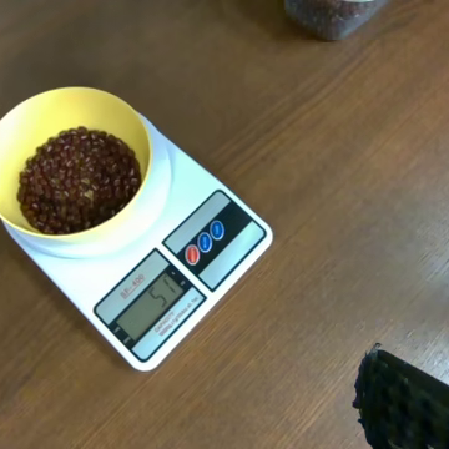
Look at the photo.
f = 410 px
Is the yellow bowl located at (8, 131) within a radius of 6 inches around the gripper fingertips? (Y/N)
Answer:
N
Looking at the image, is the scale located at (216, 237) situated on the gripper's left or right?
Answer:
Confirmed: right.
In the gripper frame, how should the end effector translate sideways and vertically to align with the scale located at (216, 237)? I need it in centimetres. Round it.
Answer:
It's 3 centimetres right and 8 centimetres down in the gripper's frame.
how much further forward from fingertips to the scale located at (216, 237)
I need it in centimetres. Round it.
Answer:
22 centimetres more.
